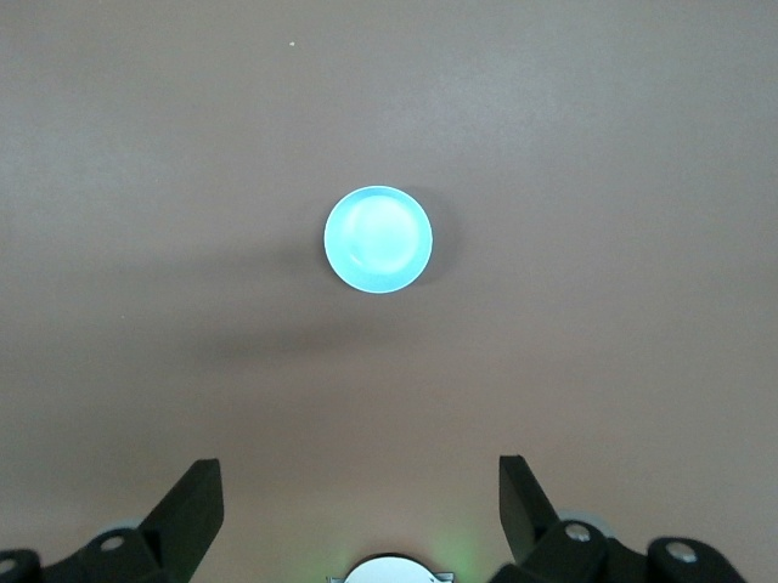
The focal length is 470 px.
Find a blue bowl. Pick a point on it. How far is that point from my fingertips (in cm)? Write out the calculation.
Where the fingertips would meet: pixel (361, 464), depth: about 16.4 cm
Blue bowl: pixel (378, 237), depth: about 56.9 cm
Ahead = object depth - fingertip depth = 56.9 - 16.4 = 40.5 cm
Right of the fingertips: about -0.5 cm
Down from the fingertips: about -12.7 cm
Straight-line distance = sqrt(ahead^2 + right^2 + down^2) = sqrt(40.5^2 + (-0.5)^2 + (-12.7)^2) = 42.4 cm
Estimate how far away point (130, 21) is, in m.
0.514
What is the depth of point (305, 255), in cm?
57.8
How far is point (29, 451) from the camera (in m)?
0.661
